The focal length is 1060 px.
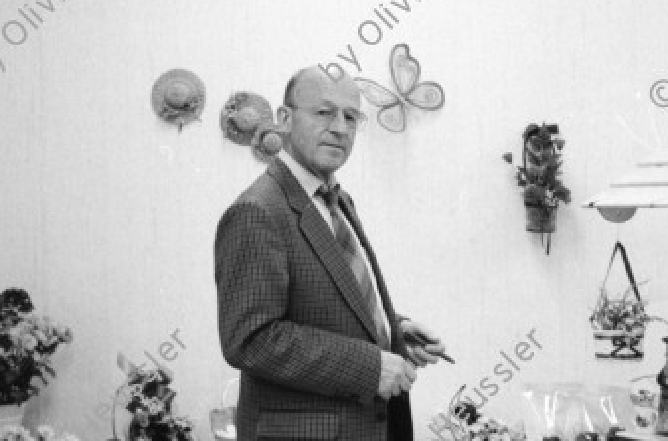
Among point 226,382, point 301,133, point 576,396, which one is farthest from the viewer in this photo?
point 226,382

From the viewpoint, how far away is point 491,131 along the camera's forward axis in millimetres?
4720

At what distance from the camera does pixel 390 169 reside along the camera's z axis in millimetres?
4714

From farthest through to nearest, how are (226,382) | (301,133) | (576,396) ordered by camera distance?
(226,382)
(576,396)
(301,133)

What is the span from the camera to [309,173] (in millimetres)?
2559

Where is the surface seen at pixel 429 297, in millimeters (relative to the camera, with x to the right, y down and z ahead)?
(430, 345, 4715)

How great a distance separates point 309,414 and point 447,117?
257 centimetres

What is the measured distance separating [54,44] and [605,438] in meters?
2.88

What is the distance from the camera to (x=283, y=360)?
2.31 m

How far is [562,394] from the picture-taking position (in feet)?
11.9

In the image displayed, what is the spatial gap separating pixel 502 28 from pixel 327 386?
2806 mm

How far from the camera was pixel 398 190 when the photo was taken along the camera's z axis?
4715 mm

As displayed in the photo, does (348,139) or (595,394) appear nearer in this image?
(348,139)

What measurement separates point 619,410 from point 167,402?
1.73m

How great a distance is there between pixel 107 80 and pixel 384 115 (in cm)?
122

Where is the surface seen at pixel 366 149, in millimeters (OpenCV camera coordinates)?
(146, -316, 4707)

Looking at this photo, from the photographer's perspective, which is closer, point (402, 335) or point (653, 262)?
point (402, 335)

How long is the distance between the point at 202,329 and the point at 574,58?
2058 mm

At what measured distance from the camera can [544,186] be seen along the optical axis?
456 cm

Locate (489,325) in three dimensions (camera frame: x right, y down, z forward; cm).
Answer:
(70, 47, 472)

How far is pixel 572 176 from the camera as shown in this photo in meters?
4.73

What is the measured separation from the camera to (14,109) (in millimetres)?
4724

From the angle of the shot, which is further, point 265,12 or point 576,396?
point 265,12
